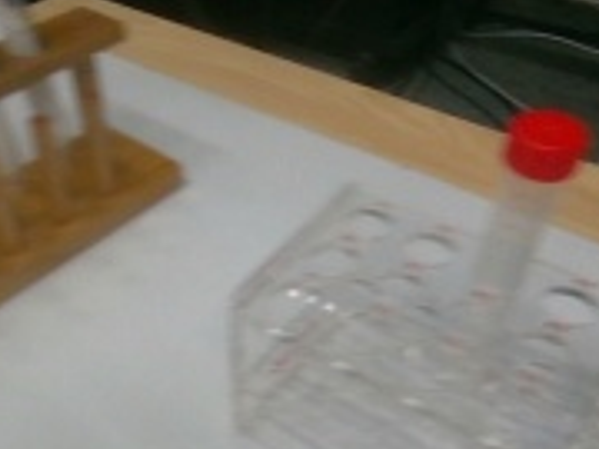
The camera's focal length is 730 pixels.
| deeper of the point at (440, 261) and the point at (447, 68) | the point at (447, 68) |
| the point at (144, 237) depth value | 14.4 inches |
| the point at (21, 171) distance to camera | 14.9 inches |
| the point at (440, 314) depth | 9.3 inches |
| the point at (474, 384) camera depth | 8.4 inches |
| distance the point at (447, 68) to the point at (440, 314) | 66.5 inches |
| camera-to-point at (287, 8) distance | 62.7 inches |
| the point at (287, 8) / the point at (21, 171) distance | 50.9 inches |
